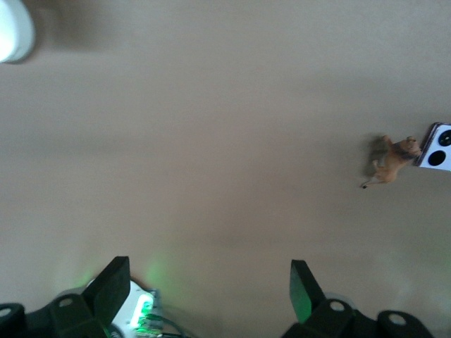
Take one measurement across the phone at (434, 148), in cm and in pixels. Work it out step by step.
Actual span ~ 8.5 cm
Edges: (432, 168), (437, 122)
Span in pixels = sqrt((437 - 432)**2 + (168 - 122)**2) = 46 px
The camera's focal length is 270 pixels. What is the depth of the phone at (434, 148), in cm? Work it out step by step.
Distance = focal length * actual span / span in pixels = 270 * 8.5 / 46 = 49.9 cm
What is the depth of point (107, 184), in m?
0.558
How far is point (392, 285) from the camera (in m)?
0.667
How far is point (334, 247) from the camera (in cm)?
61.7
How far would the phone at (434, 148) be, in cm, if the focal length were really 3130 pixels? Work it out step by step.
Distance = focal length * actual span / span in pixels = 3130 * 8.5 / 46 = 578.4 cm
